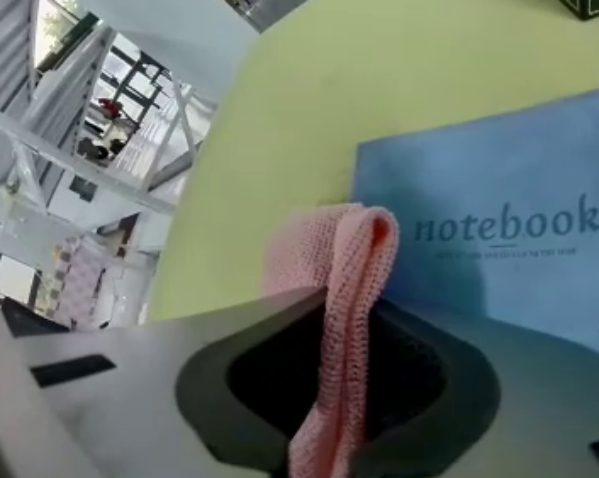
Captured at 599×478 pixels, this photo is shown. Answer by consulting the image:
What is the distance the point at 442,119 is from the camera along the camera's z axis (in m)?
0.113

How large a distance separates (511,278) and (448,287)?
2.3 cm

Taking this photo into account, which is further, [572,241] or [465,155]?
[465,155]

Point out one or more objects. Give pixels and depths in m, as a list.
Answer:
- blue notebook (572, 256): 0.060 m
- pink knit cloth (345, 256): 0.099 m

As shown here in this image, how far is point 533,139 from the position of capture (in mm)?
71

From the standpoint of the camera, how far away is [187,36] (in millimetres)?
652

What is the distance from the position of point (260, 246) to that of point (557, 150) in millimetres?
181

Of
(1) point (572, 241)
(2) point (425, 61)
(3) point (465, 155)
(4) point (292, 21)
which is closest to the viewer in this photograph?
(1) point (572, 241)

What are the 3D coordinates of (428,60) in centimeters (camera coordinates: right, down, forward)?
(8.2, -11.3, 12.5)

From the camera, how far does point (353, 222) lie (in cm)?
10.0

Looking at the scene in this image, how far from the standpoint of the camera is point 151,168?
813mm

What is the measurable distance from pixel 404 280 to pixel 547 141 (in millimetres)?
82

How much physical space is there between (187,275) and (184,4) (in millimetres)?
876

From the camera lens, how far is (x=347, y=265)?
0.099 m

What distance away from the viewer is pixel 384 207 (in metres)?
0.117

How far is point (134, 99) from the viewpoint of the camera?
4.170 metres

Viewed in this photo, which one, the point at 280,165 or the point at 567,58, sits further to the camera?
the point at 280,165

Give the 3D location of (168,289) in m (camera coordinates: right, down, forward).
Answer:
(-0.139, 0.057, 0.277)
